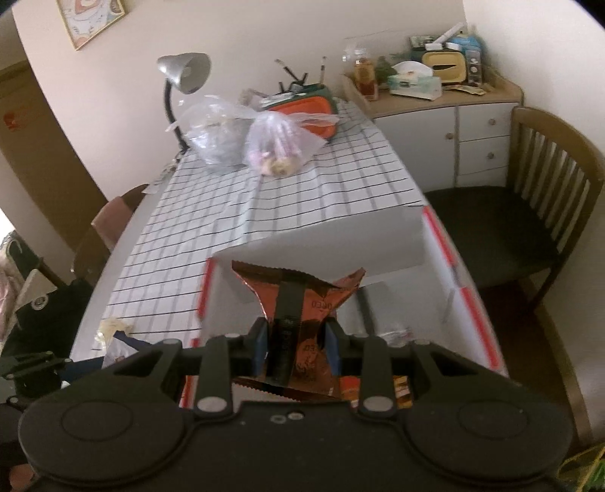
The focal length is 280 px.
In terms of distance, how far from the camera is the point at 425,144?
2.576ft

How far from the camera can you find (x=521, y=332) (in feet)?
2.62

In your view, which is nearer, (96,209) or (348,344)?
(348,344)

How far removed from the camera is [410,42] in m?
0.78

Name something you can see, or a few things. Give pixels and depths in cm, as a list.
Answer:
- box (333, 242): 34.1 cm
- foil pack (302, 302): 12.7 cm

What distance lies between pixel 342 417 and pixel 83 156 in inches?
60.39

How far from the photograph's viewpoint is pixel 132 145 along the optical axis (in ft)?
3.39

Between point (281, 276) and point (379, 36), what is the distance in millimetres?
1096

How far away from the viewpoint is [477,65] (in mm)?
675

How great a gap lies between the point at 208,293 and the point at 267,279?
207 millimetres

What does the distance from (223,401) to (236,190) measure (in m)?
0.66

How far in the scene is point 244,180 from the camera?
69.8cm

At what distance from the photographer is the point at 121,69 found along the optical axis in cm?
78.0

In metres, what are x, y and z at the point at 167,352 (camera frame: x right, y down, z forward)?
(-0.041, 0.030, 0.079)

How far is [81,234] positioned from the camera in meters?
1.95

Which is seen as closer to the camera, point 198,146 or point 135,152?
point 198,146

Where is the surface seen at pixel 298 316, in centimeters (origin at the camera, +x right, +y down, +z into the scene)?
(0.0, 2.6, 12.4)
